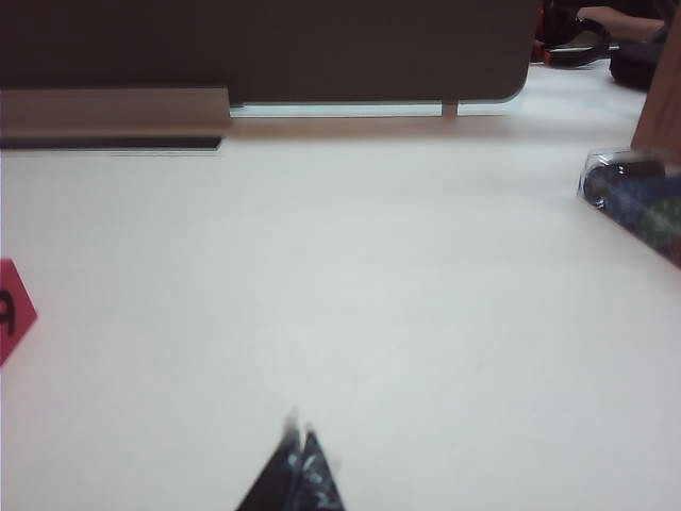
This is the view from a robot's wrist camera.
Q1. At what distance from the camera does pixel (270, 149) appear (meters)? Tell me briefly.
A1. The distance from the camera to pixel (270, 149) is 0.617m.

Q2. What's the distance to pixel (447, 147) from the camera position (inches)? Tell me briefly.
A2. Pixel (447, 147) appears at a camera distance of 24.4in.

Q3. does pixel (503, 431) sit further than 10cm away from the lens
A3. yes

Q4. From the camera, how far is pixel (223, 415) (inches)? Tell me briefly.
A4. The distance from the camera to pixel (223, 415) is 10.6in.

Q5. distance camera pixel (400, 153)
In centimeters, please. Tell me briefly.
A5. The distance between the lens and pixel (400, 153) is 60.3cm.

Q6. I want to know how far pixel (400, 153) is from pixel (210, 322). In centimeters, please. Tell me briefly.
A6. The segment joining pixel (400, 153) and pixel (210, 322) has a length of 35.7cm.

